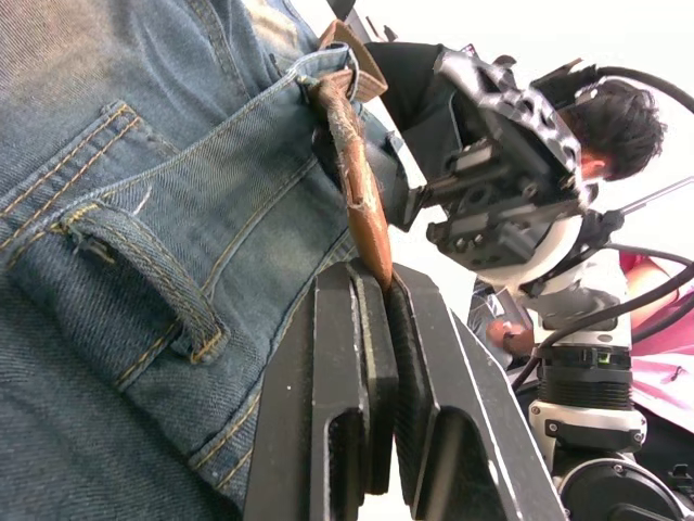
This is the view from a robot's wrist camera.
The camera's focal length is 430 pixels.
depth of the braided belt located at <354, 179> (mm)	85
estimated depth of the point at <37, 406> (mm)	102
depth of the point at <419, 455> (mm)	61
